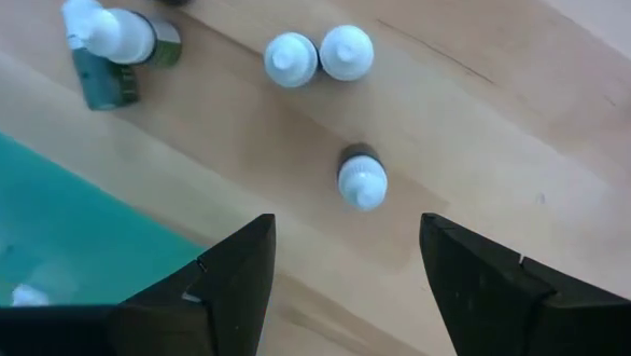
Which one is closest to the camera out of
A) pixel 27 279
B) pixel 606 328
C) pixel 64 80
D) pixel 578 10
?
pixel 606 328

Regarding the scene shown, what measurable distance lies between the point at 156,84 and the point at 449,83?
12.6 centimetres

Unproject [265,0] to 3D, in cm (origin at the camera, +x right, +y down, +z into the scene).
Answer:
(-2.0, -7.2, 14.0)

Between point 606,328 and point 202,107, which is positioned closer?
point 606,328

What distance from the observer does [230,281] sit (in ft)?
0.21

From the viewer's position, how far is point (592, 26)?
134mm

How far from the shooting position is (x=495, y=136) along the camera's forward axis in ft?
0.49

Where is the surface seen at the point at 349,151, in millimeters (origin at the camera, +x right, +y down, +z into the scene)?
(15, -12, 156)

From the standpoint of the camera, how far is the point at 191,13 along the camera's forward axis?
14.4cm

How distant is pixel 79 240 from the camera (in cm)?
17.7

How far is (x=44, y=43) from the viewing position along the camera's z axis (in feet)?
0.50

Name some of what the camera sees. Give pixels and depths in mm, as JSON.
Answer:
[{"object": "tipped bottle", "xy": [114, 35], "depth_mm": 110}, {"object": "lone small white-capped bottle", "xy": [362, 182], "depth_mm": 116}]

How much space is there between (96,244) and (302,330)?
0.372 ft

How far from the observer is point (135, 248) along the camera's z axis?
176 mm

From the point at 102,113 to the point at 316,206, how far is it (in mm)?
105

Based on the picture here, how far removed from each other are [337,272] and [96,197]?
0.401 feet

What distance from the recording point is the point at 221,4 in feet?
0.47
